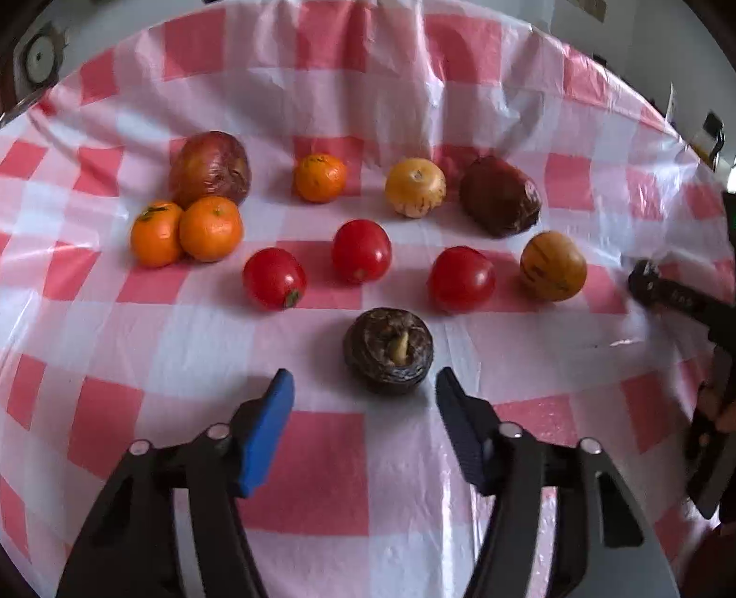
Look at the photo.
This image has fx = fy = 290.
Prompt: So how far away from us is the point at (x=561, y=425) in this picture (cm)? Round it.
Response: ~12 cm

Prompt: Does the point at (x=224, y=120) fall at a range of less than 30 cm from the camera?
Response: yep

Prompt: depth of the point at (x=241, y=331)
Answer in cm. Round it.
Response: ~14 cm

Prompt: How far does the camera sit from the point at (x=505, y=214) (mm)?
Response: ~185 mm

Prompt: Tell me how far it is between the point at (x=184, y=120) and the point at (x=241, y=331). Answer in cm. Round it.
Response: ~18 cm

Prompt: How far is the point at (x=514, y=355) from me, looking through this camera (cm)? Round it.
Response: ~14 cm

